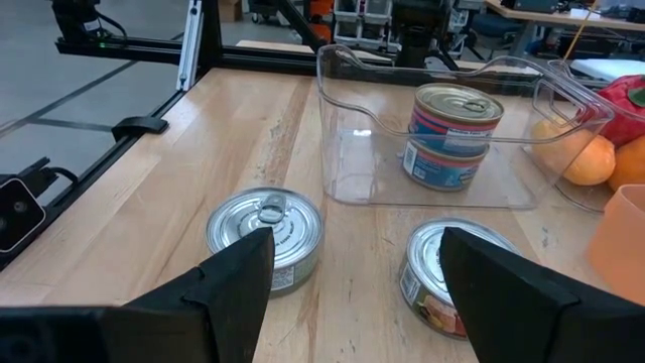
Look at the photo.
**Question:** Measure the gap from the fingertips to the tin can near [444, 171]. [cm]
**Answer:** Estimated at 24.2 centimetres.

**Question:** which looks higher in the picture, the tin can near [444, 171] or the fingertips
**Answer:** The tin can near [444, 171] is higher in the picture.

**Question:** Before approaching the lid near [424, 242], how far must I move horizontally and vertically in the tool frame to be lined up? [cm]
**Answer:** To line the gripper up with the lid near [424, 242] in its own frame, it should move 6.7 centimetres to the right and 7.6 centimetres down.

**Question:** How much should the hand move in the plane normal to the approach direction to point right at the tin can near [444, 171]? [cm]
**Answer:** It's 10.9 centimetres to the right and 4.7 centimetres down.

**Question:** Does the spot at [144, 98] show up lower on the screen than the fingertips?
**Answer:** No.

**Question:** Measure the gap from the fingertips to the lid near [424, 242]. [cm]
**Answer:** Estimated at 16.1 centimetres.

